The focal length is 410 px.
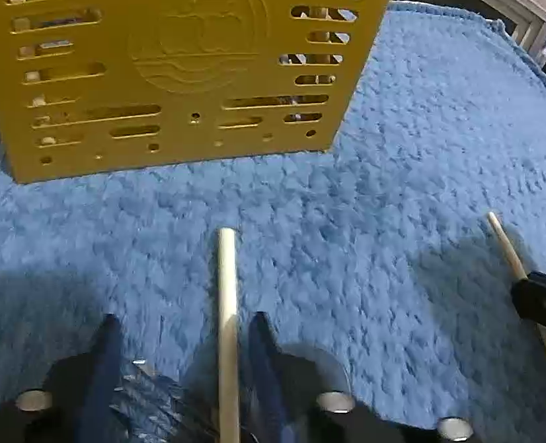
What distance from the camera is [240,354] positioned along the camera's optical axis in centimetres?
13.3

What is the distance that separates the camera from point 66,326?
0.12 meters

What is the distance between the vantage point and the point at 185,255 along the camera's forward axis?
151 millimetres

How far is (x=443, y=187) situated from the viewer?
8.40 inches

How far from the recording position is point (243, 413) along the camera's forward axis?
12.1 cm

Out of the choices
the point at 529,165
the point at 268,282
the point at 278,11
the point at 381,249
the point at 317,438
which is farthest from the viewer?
the point at 529,165

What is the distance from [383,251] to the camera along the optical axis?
176 millimetres

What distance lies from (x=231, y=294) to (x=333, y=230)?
2.24 inches

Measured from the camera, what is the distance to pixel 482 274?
0.19 m

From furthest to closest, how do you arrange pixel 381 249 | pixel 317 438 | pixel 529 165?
pixel 529 165 → pixel 381 249 → pixel 317 438

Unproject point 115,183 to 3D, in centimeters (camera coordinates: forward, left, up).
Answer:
(16.1, 6.5, 1.6)

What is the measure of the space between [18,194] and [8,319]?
0.187 feet

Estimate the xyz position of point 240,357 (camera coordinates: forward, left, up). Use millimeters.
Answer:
(133, 10, -46)

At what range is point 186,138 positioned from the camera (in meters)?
0.17

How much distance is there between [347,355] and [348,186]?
0.08m

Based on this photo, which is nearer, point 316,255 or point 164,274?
point 164,274

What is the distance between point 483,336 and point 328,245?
0.09m

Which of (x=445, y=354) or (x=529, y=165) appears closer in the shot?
(x=445, y=354)

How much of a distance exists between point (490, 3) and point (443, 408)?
0.90 m

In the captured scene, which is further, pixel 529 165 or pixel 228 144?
pixel 529 165

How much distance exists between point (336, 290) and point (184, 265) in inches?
2.37

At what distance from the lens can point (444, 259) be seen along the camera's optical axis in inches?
7.26

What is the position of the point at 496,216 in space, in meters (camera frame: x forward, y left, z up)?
(0.215, -0.133, 0.003)
